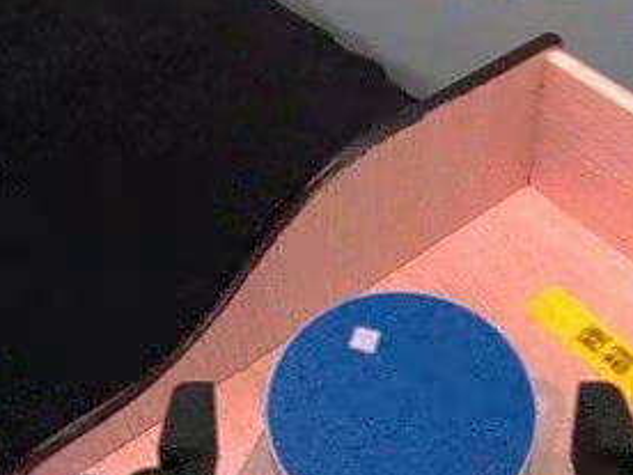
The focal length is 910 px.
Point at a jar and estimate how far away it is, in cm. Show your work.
Pixel: (397, 411)
Edge pixels: (262, 435), (533, 471)
Span in the image = sqrt((533 - 262)^2 + (471 - 435)^2) = 273 px
True span: about 5.0 cm
Distance = focal length * true span / span in the image = 910 * 5.0 / 273 = 16.7 cm
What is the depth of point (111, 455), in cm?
23.0
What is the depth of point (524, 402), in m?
0.171
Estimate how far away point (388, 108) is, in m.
0.455
